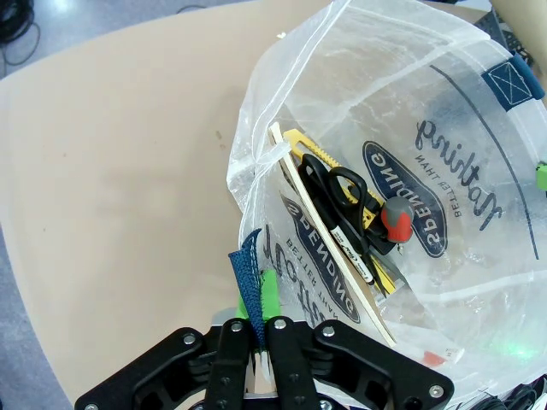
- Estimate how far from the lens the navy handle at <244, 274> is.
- about 123 mm
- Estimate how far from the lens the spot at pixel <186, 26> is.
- about 329 mm
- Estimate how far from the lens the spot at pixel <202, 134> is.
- about 340 mm
